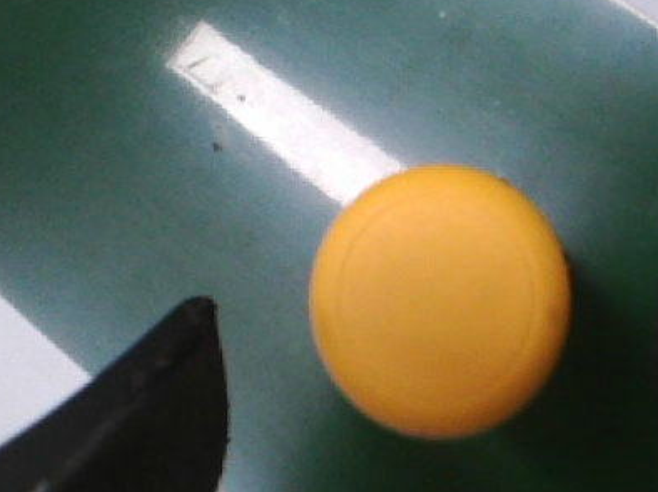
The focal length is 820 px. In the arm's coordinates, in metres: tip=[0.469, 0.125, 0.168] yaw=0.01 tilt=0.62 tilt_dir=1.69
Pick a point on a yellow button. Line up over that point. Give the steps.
Yellow button: pixel (441, 282)
Where the gripper would land: (454, 354)
Error right in the image: about -0.001 m
Error up in the image: about 0.011 m
Image right, in the arm's axes = (cos(yaw), sin(yaw)) = (cos(0.01), sin(0.01)) = (1.000, 0.010)
Image up, in the arm's axes = (-sin(yaw), cos(yaw)) = (-0.010, 1.000)
Move = error right * image right + error up * image up = -0.001 * (1.000, 0.010) + 0.011 * (-0.010, 1.000) = (-0.001, 0.011) m
Goal = tip + move = (0.469, 0.125) + (-0.001, 0.011) = (0.468, 0.136) m
Length of the move = sqrt((-0.001)^2 + 0.011^2) = 0.011 m
Lined up before the move (within 0.02 m)? 0.011 < 0.02, so yes
